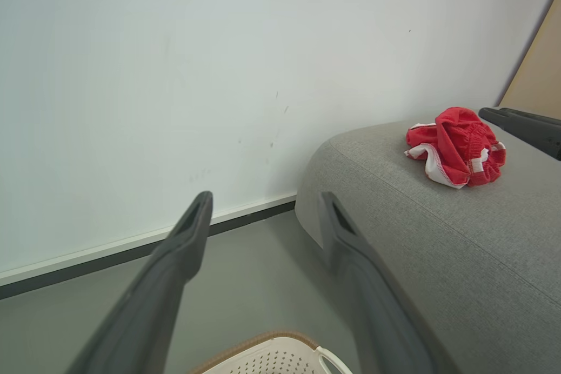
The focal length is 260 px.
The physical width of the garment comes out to 131 mm.
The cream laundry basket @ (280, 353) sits 412 mm from the camera.
